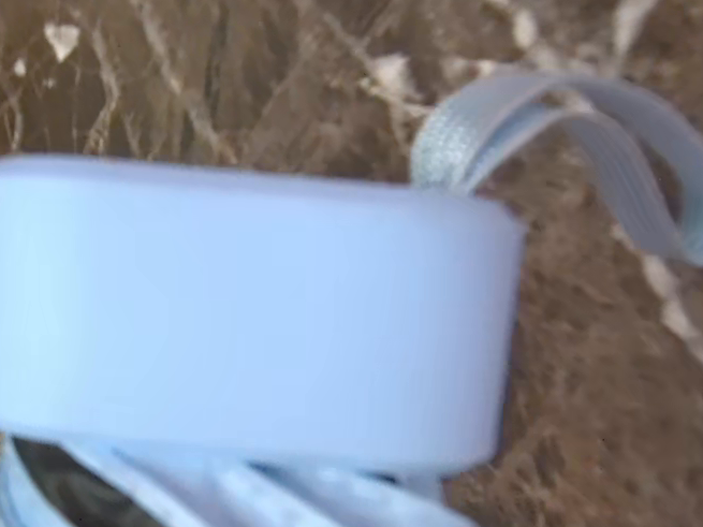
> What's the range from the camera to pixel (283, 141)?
145 millimetres
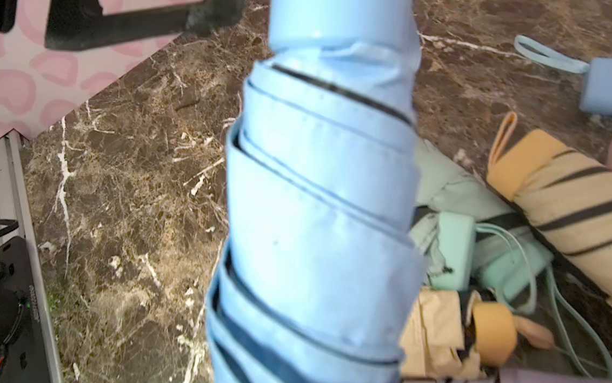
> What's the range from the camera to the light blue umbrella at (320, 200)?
61 millimetres
